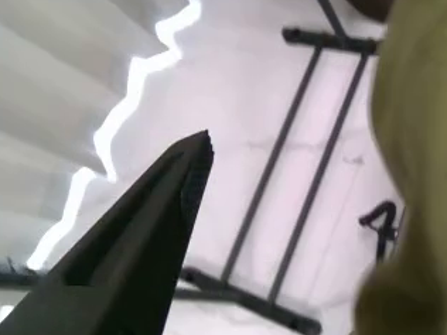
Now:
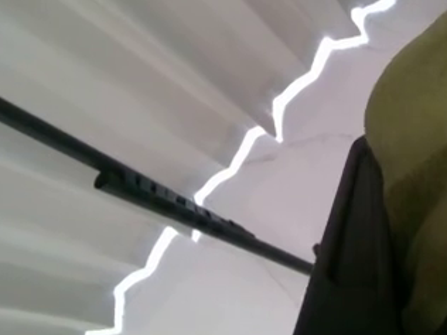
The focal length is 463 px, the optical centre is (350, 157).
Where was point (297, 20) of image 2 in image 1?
[96, 48]
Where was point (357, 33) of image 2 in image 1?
[165, 48]
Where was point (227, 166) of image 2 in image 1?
[59, 220]
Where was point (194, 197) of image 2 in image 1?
[25, 261]
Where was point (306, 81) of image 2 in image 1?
[127, 108]
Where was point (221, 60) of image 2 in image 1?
[16, 107]
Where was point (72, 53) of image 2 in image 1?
out of view
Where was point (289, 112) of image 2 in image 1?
[115, 145]
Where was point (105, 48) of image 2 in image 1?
out of view
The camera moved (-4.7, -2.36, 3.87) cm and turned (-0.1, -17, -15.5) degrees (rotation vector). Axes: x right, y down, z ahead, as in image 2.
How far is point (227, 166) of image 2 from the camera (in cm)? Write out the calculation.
In image 1: (59, 220)
Lens distortion: small
With the camera's turn undone = (59, 220) rotated by (0.1, 17, 15.5) degrees = (218, 158)
Parallax in x = 218 - 227 = -9 px, too small to triangulate
Depth by eye ~ 149.9 cm
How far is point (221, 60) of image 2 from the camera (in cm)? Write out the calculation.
In image 1: (16, 107)
Lens distortion: too large to triangulate
Depth by eye ~ 130.4 cm
